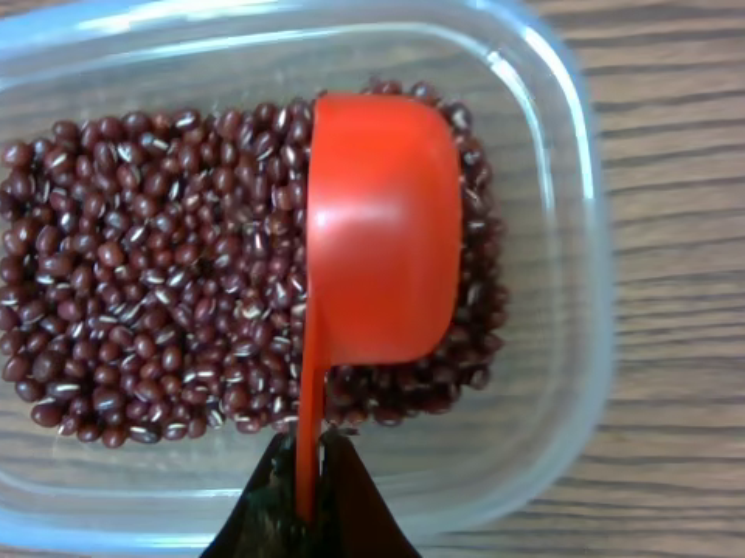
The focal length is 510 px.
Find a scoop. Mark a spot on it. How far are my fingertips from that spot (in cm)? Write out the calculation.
Where the fingertips would meet: at (322, 461), depth ≈ 9.5 cm
Scoop: at (384, 200), depth ≈ 9.1 cm
Forward = object depth − fingertip depth = 9.1 − 9.5 = -0.4 cm
Right of the fingertips ≈ 1.1 cm
Down from the fingertips ≈ -4.8 cm
Total distance = √(forward² + right² + down²) = √((-0.4)² + 1.1² + (-4.8)²) = 4.9 cm
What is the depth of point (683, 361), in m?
0.164
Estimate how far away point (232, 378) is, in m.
0.134
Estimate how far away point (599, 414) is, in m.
0.166
